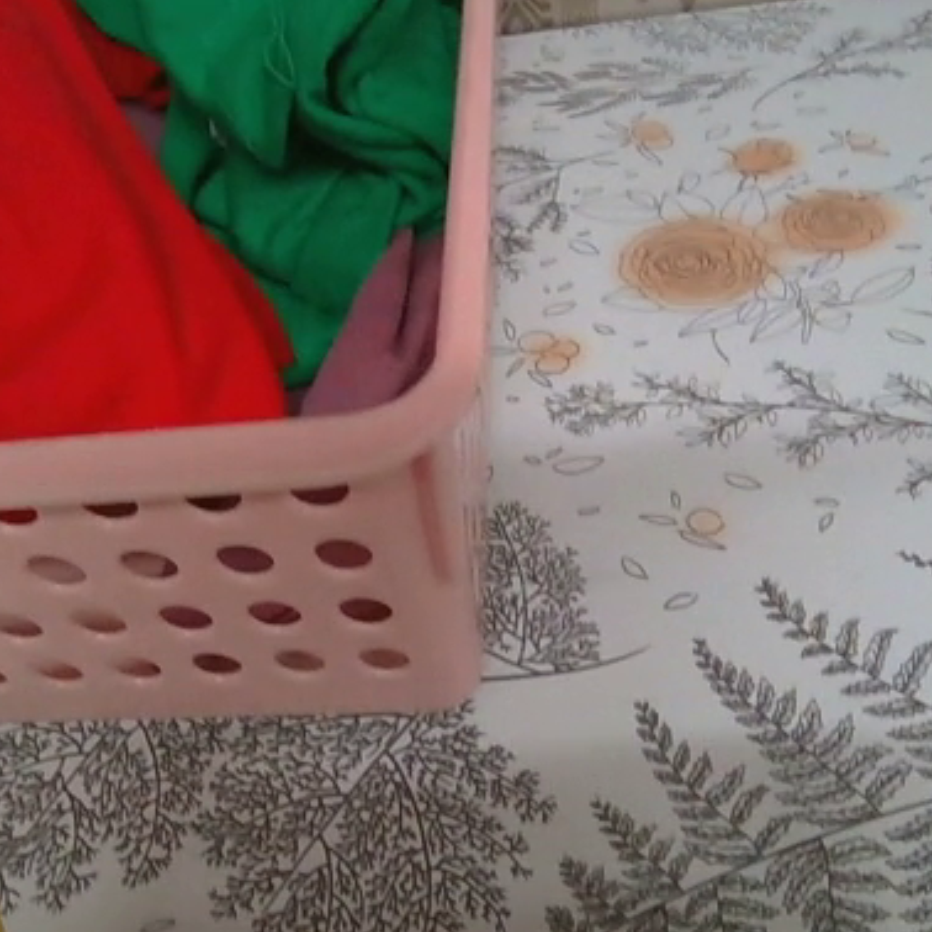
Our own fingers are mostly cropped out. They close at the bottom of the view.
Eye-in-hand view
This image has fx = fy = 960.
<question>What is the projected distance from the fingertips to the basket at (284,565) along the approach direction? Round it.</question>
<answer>Approx. 6 cm.</answer>
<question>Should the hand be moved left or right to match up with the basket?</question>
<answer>Left.</answer>
